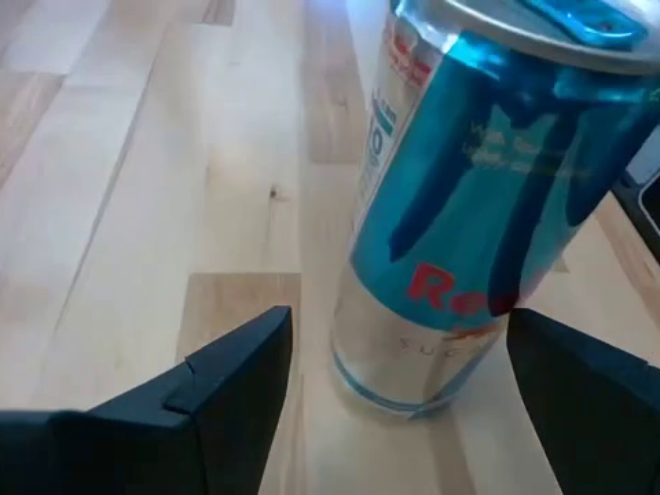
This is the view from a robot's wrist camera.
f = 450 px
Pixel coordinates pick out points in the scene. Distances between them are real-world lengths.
I'd like to know the distance between point 281,215 and point 534,233.
=> 0.149 m.
I'd like to know the distance between point 624,454 and point 239,66.
=> 0.299 m.
I'd like to know the distance between point 453,189 and point 492,40.
=> 0.025 m.
Is point 281,215 out past 0.4 m from the camera?
=> No.
